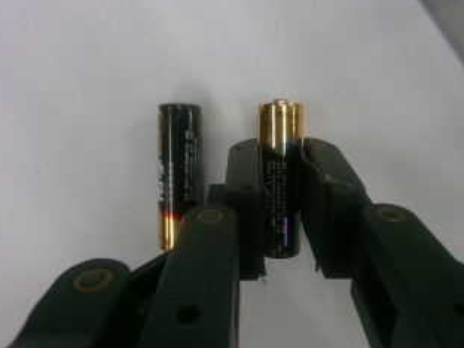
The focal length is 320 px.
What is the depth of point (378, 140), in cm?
11.4
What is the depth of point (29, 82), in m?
0.115
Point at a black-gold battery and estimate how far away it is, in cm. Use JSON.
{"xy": [179, 115], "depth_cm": 10.3}
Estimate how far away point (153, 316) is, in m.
0.048
